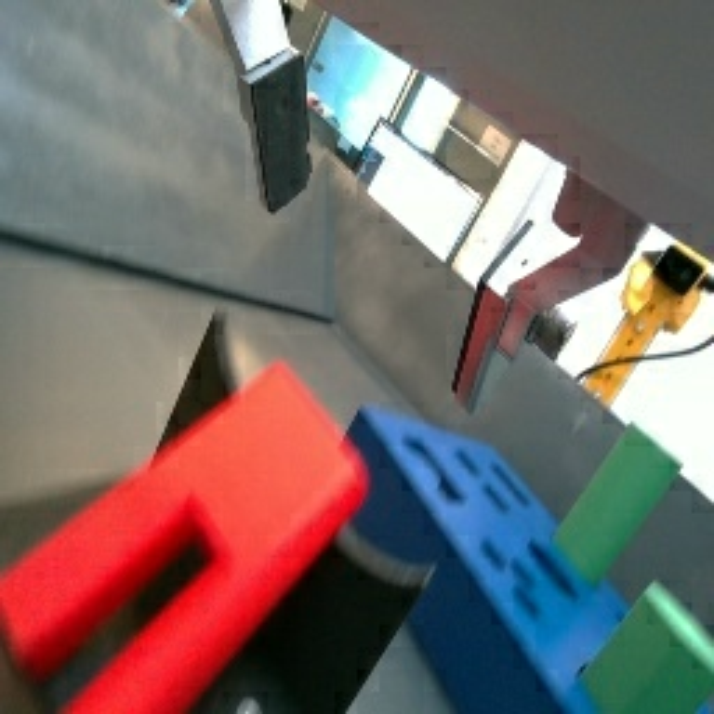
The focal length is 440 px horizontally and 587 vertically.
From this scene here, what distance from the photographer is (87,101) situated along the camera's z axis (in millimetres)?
327

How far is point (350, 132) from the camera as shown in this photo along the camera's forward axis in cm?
404.7

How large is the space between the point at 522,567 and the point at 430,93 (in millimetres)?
3944

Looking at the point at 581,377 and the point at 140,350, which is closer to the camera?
the point at 140,350

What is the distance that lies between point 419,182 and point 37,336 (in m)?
2.238

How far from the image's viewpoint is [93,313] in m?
0.277

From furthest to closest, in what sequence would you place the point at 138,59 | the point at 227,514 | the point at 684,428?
1. the point at 684,428
2. the point at 138,59
3. the point at 227,514

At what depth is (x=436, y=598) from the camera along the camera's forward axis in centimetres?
24.8

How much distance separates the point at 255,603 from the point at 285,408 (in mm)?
53

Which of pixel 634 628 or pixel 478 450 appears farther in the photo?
pixel 478 450

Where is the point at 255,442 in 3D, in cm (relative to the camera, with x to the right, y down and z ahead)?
(-3.3, 2.3, 15.4)

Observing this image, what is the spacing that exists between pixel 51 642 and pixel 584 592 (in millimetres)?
342

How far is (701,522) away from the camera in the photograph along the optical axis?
0.452 meters

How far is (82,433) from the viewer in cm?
20.5

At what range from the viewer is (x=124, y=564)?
0.415 ft

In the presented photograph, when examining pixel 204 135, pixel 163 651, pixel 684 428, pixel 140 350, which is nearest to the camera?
pixel 163 651

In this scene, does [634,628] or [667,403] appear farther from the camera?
[667,403]

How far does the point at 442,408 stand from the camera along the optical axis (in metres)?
0.569

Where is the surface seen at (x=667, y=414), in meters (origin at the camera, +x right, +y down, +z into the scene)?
(1.844, 0.248, 2.489)

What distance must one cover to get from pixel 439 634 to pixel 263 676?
11.6 centimetres

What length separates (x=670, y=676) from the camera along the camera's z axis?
0.198 metres

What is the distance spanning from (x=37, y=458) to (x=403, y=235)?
1.687 feet

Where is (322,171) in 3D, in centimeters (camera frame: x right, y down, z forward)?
(-4.0, -20.9, 65.3)
